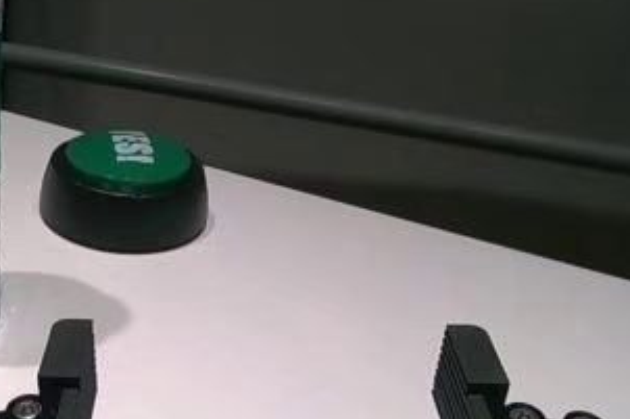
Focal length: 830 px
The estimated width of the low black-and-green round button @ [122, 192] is three inches.
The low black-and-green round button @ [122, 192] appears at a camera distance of fifteen inches.
